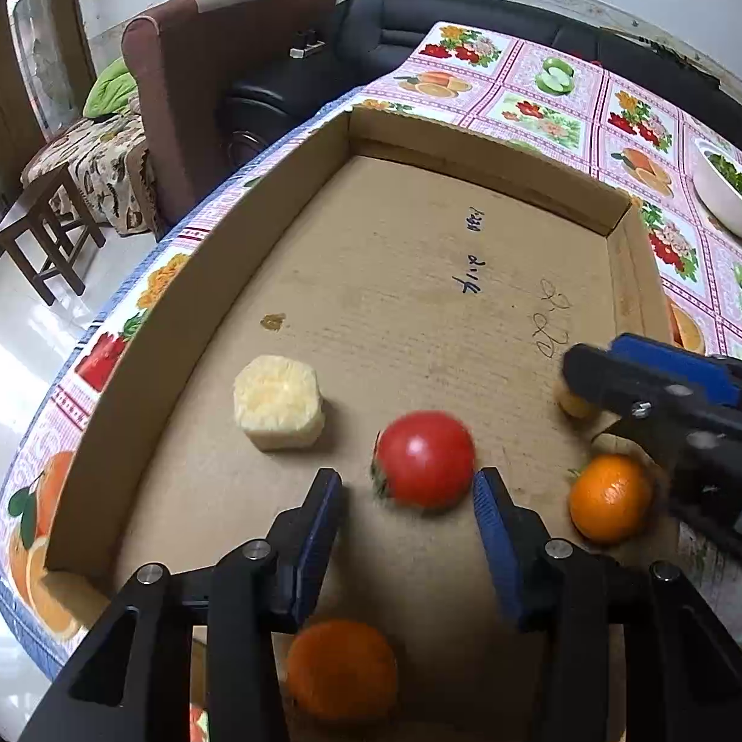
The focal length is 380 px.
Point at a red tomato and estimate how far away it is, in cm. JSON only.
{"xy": [425, 459], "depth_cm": 11.1}
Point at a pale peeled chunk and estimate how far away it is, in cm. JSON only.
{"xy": [279, 402], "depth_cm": 11.6}
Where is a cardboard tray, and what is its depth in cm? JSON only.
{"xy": [182, 322], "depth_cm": 13.3}
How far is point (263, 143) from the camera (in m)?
0.979
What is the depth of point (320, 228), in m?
0.190
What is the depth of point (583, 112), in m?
0.320
